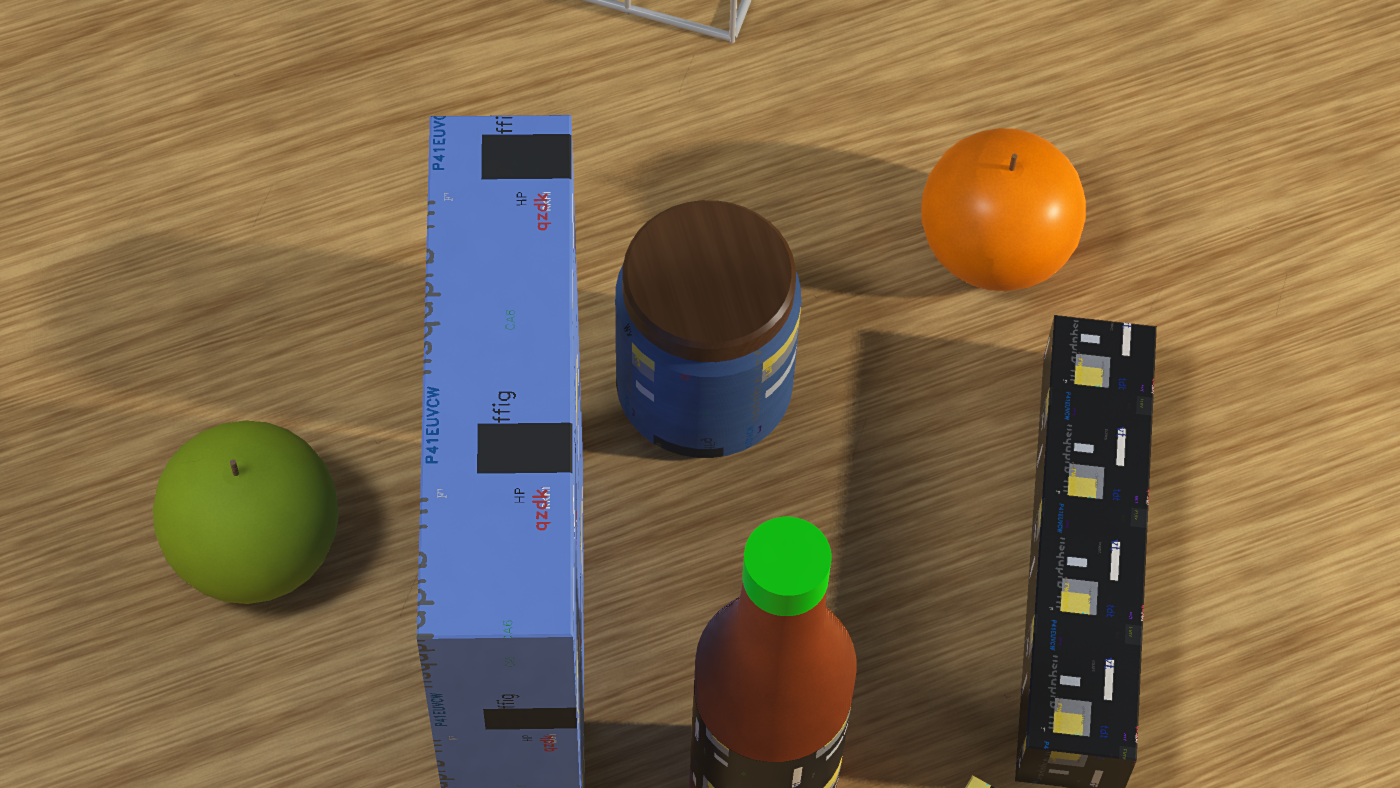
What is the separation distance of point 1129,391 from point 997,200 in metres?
0.101

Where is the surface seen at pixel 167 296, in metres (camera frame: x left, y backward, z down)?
(0.240, -1.301, -0.044)

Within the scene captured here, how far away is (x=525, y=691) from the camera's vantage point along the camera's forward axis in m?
0.972

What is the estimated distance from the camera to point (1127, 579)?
1201mm

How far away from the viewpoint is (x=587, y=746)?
1.201m

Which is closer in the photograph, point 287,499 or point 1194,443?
point 287,499

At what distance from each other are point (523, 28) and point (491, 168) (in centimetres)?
37.0

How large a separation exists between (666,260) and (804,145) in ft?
0.561

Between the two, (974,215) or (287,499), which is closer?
(287,499)

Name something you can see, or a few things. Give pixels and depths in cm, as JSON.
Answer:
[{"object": "box", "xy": [502, 456], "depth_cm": 96.3}, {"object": "bottle", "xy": [774, 671], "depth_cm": 103.3}]

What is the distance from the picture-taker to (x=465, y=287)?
39.13 inches

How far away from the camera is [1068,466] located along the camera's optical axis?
1.225 meters

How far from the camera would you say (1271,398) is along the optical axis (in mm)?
1287

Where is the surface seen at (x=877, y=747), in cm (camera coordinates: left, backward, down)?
(-7.4, -120.4, 14.7)

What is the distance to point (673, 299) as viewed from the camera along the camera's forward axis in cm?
119.1

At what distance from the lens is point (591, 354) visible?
129.1cm

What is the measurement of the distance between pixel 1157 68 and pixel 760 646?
18.42 inches

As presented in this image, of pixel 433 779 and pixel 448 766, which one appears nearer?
pixel 448 766
